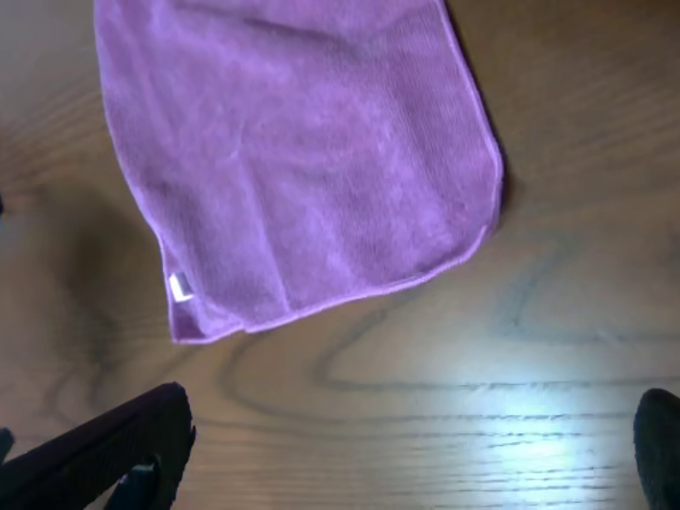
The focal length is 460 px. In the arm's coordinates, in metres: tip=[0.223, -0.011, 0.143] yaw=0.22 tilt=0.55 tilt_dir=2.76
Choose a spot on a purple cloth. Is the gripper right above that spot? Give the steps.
Purple cloth: at (303, 140)
Where the gripper would land: (548, 289)
Error right in the image ~ -0.153 m
Error up in the image ~ 0.080 m
Image right, in the arm's axes = (cos(yaw), sin(yaw)) = (cos(0.22), sin(0.22)) = (0.976, 0.218)
Image up, in the arm's axes = (-sin(yaw), cos(yaw)) = (-0.218, 0.976)
Move = error right * image right + error up * image up = -0.153 * (0.976, 0.218) + 0.080 * (-0.218, 0.976) = (-0.167, 0.045) m
Goal = tip + move = (0.223, -0.011) + (-0.167, 0.045) = (0.056, 0.034) m
Length of the move = sqrt((-0.167)**2 + 0.045**2) = 0.173 m
Lined up (within 0.02 m)? 0.173 >= 0.02, so no
